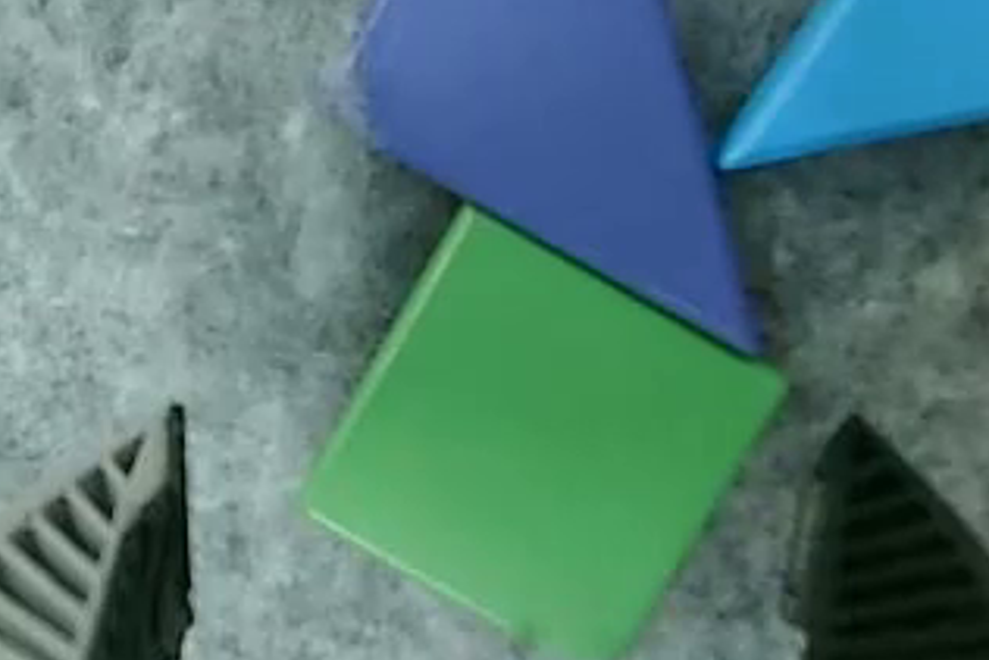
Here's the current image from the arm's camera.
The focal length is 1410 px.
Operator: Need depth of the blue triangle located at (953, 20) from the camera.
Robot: Approximately 128 millimetres
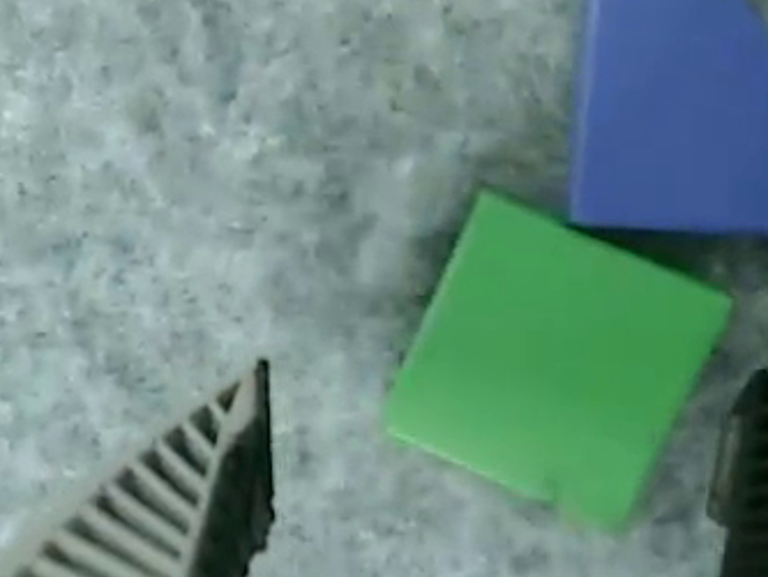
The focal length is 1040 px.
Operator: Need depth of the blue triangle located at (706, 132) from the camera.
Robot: Approximately 132 millimetres
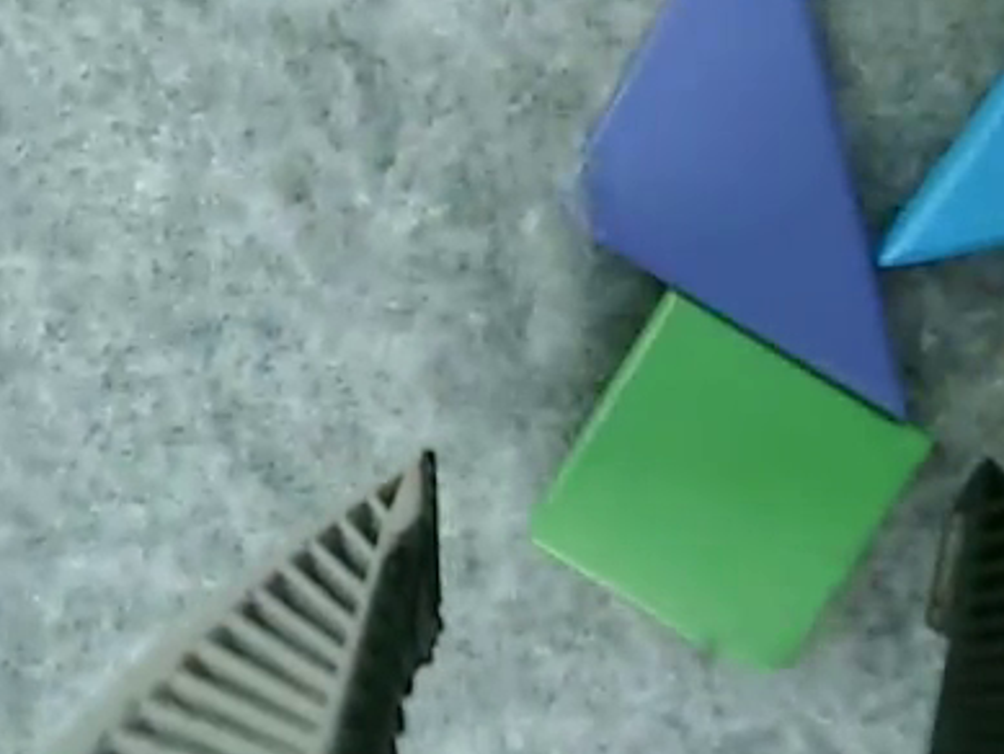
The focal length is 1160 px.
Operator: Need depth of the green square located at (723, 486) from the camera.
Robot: Approximately 138 millimetres
